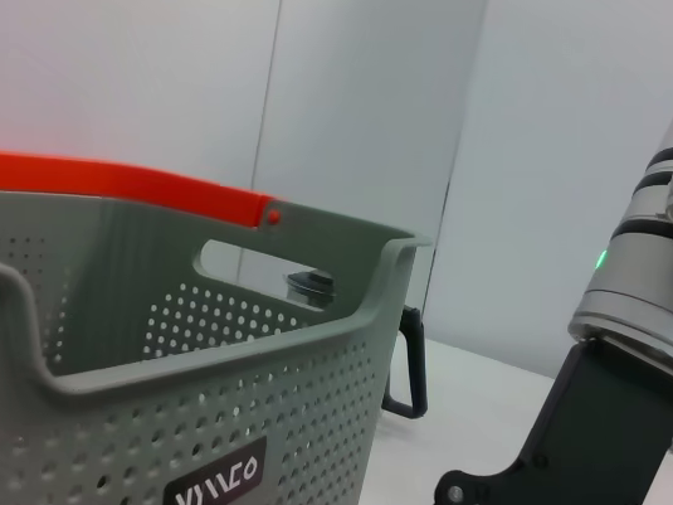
Prompt: Measure how much further back the surface at (150,282) is relative to the surface at (574,416). Answer in metres.
Response: 0.220 metres.

Prompt: Work out how far the surface at (321,466) is from the camera's viewpoint. Answer in metres.
Response: 0.366 metres.

Prompt: What's the depth of the surface at (386,13) in this frame, in metres?
Response: 0.821 metres.

Prompt: I'd like the distance from the camera to the surface at (482,369). Answer in metres.
Response: 0.916 metres.

